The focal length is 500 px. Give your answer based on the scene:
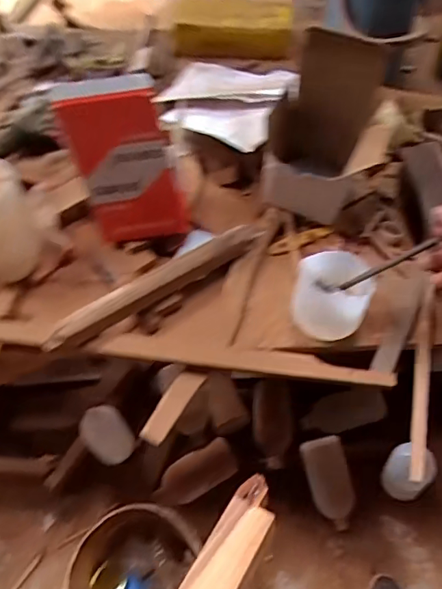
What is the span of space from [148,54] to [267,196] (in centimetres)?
37.8

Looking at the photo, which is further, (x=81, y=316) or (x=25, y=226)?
(x=25, y=226)

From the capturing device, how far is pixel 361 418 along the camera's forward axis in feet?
4.10

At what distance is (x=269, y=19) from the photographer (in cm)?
96.3

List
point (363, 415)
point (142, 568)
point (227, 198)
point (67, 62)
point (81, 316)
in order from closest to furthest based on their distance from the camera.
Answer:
point (81, 316) → point (227, 198) → point (67, 62) → point (142, 568) → point (363, 415)

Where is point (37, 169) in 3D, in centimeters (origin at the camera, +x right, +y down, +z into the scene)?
(-28.7, -19.6, 78.6)

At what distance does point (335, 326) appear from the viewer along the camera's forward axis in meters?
0.63

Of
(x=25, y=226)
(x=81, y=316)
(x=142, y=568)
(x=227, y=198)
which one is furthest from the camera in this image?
(x=142, y=568)

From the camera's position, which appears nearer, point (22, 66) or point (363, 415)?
point (22, 66)

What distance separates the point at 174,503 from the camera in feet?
3.90

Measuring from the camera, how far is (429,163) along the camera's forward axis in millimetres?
767

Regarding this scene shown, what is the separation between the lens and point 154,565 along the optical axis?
1078 mm

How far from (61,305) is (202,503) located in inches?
28.46

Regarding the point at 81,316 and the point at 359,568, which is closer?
the point at 81,316

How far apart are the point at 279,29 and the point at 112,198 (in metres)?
0.56

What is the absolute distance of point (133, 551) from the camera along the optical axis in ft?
3.51

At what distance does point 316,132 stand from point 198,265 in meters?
0.28

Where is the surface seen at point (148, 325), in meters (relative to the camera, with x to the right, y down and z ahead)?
(-0.096, 0.041, 0.660)

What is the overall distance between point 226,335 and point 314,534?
0.72 metres

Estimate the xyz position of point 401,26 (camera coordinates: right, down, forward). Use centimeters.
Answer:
(40.0, -59.4, 109.3)

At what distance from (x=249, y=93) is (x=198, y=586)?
26.86 inches

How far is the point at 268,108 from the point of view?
751 millimetres

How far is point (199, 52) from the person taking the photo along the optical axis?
3.415 ft
